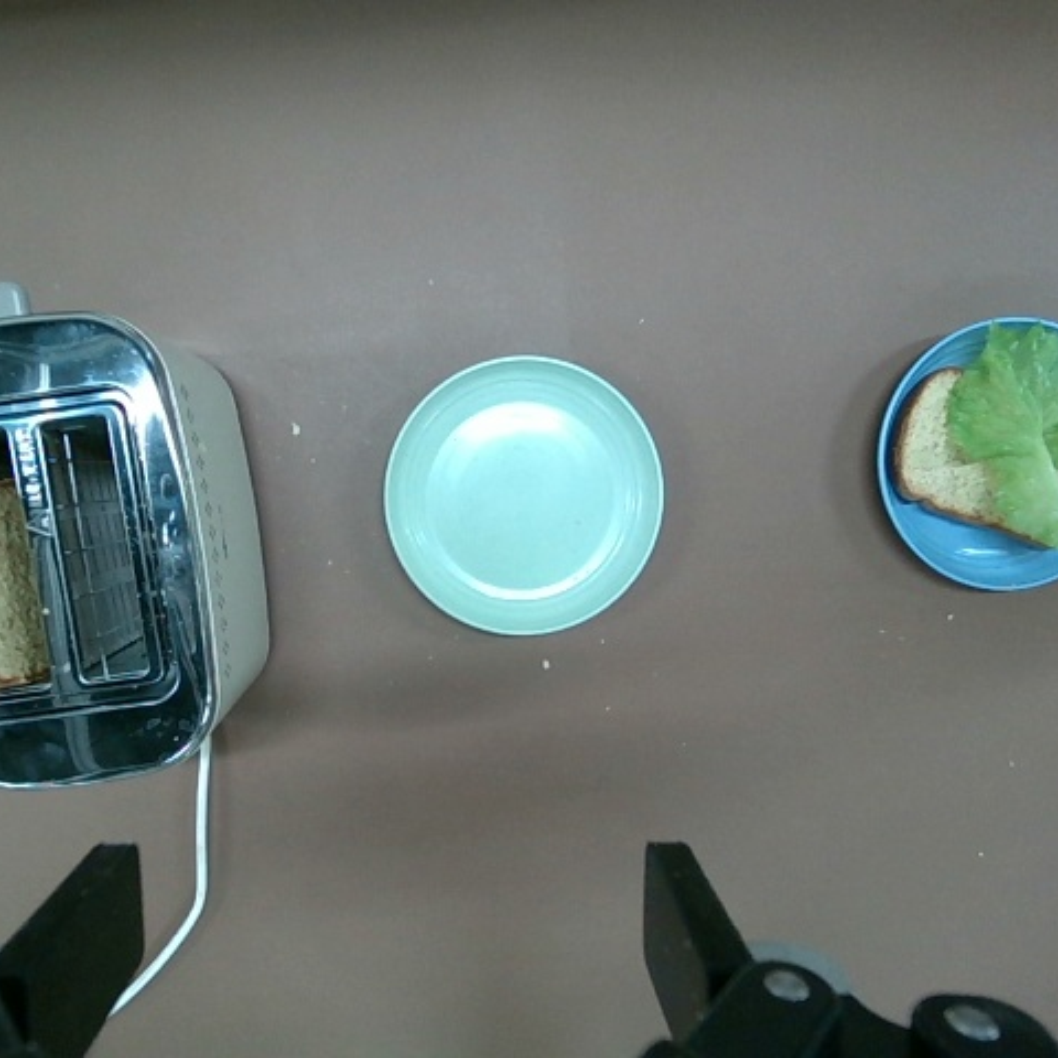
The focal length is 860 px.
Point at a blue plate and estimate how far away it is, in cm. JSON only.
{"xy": [975, 556], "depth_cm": 63.2}
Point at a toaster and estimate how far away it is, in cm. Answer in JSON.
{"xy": [113, 428], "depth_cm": 43.5}
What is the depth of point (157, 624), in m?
0.45
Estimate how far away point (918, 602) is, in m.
0.65
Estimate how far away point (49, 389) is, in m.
0.43
